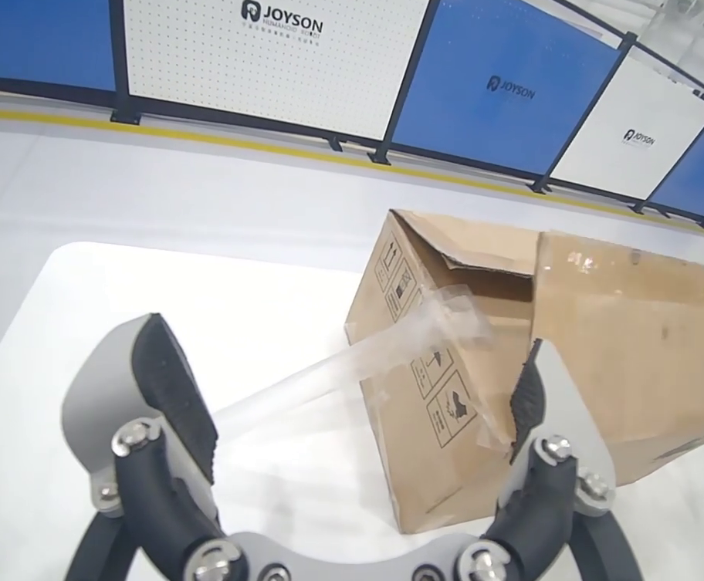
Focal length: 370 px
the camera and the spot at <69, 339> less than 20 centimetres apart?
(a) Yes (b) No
b
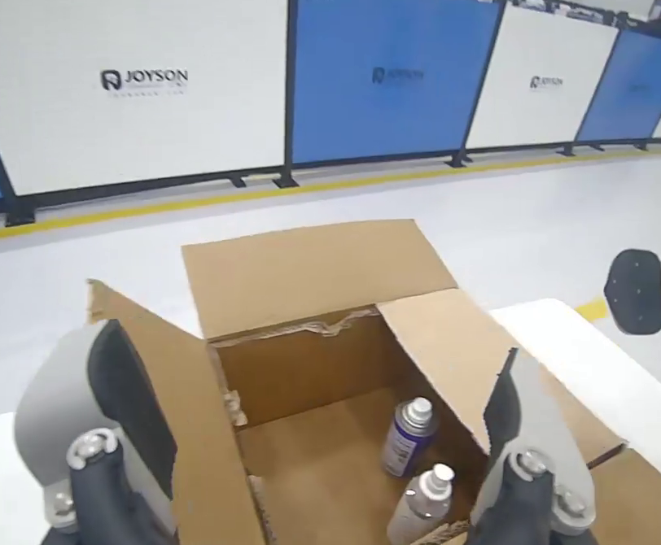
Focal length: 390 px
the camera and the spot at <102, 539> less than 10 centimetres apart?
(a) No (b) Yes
b
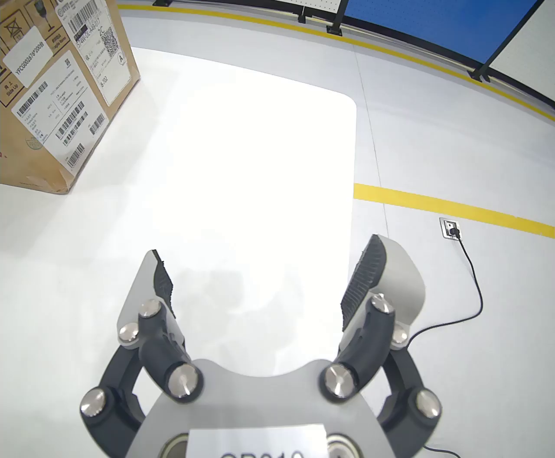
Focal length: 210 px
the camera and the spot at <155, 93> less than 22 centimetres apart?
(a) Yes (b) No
b
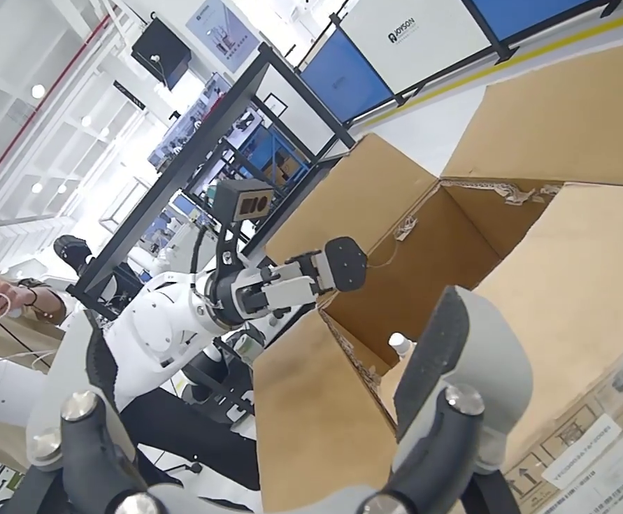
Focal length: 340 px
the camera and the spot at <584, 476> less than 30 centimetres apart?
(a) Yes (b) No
a
